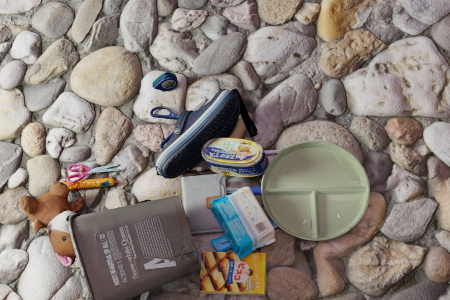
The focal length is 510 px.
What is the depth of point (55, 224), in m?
1.091
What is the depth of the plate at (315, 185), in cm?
110.8
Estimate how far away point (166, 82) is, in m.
1.254
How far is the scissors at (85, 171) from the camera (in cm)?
122.9
